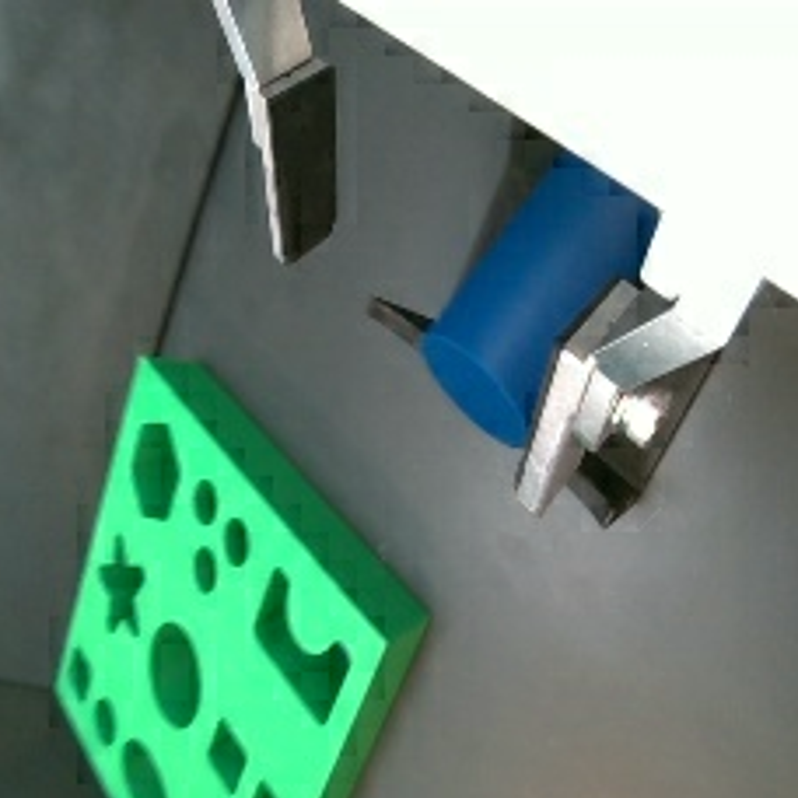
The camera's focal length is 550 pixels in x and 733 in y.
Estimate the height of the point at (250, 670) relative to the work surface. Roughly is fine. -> ~2 inches.
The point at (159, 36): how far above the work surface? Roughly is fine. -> ~2 inches.
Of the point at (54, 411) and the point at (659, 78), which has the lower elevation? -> The point at (54, 411).
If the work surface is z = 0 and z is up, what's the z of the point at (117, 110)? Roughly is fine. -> ~2 inches.
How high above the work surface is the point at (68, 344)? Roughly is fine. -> ~2 inches.
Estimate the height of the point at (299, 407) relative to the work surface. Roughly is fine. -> ~0 inches.
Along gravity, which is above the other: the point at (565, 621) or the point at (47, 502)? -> The point at (47, 502).
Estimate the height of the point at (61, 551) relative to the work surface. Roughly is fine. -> ~1 inch.
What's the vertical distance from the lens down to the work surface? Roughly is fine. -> ~11 inches.
